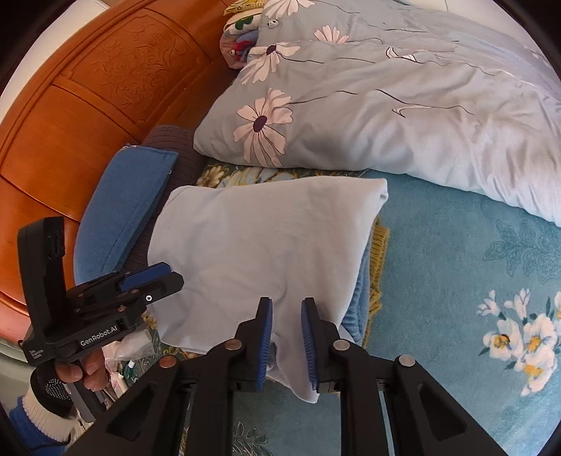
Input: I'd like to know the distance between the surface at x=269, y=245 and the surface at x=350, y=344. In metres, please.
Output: 0.111 metres
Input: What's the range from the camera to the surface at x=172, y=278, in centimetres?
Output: 17.4 centimetres
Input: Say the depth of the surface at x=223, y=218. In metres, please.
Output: 0.207 metres
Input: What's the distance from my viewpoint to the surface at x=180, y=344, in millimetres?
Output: 185 millimetres
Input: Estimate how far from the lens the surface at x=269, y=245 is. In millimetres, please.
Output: 172 millimetres
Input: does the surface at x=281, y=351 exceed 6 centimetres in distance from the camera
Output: yes
